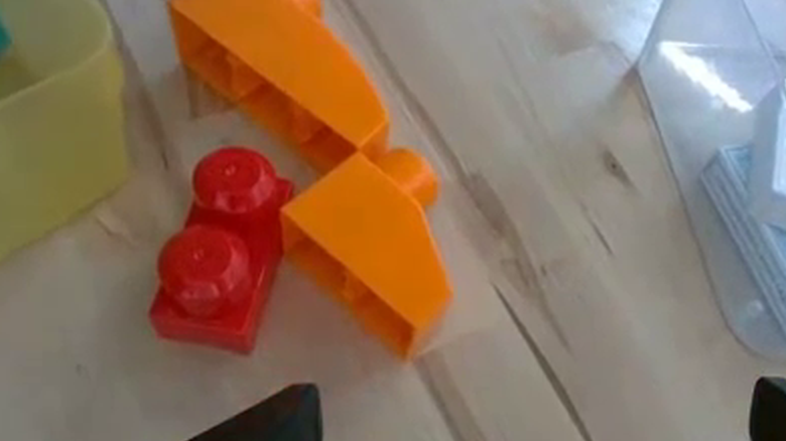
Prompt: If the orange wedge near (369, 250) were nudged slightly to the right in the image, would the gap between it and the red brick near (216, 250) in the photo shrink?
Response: no

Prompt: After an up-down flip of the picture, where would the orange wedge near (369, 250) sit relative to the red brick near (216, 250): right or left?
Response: right

